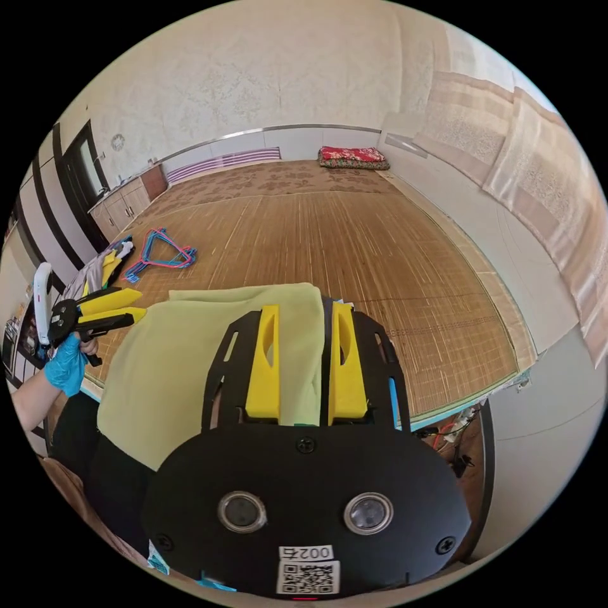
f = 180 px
**Question:** Does the spot at (387,158) fall at a range of less than 50 centimetres from the camera? Reply YES or NO.
**Answer:** NO

